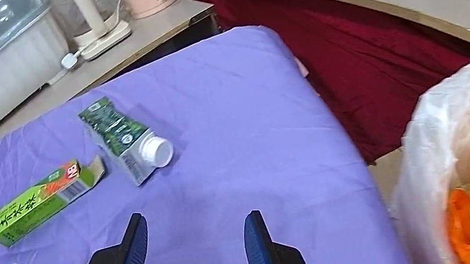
> Tell me the distance between the flat green box near (40, 204) and the crushed green-and-grey carton near (125, 136). I need it in centimeters.
13.5 cm.
> Estimate the distance between the camera and the white-lined trash bin near (428, 159). I need it in centimeters.
16.8 cm.
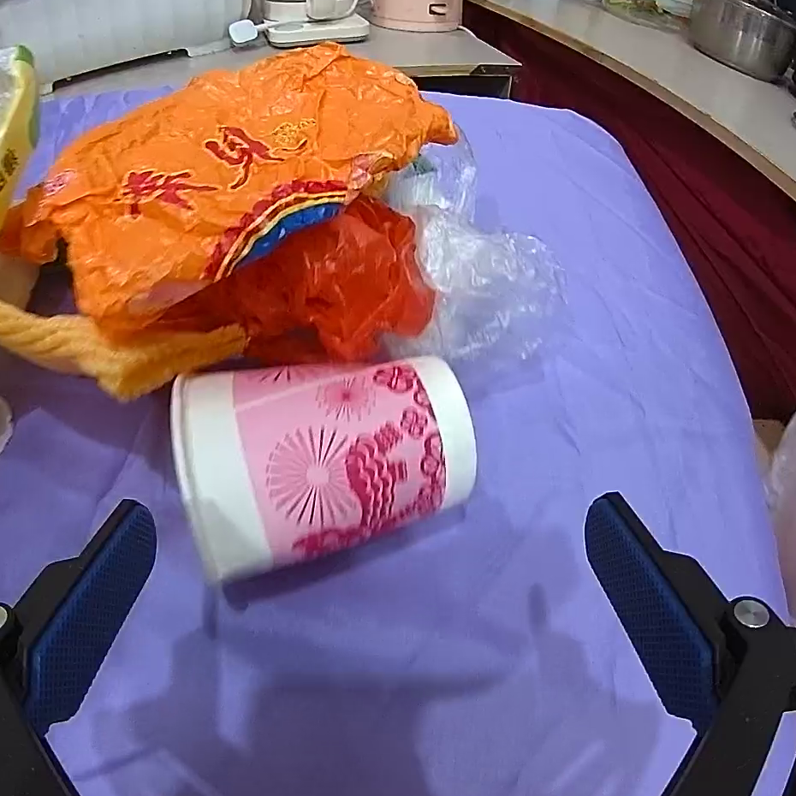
> Tell me the distance between the orange wrapper near (234, 176) and the pink paper cup near (327, 463). I need it in centimeters.
8.7 cm.
> Estimate the distance between the camera and the pink paper cup near (327, 463). I need it in centimeters.
14.0 cm.
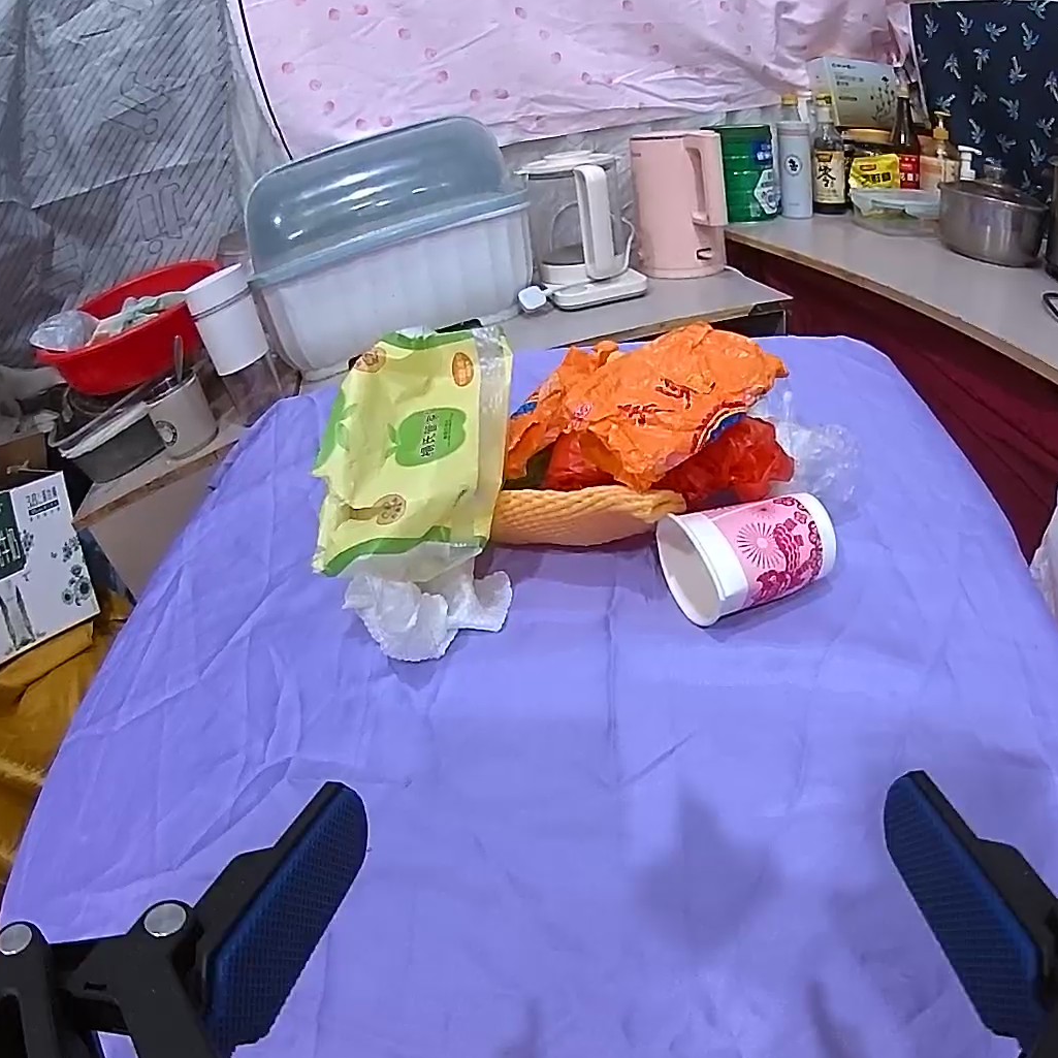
> Tell me the distance between the yellow-green wipes pack near (408, 452) and the covered dish rack near (392, 235). I need it in centimeters.
53.6 cm.
> Estimate the distance between the camera and the yellow-green wipes pack near (408, 452). I need it in centimeters.
32.8 cm.
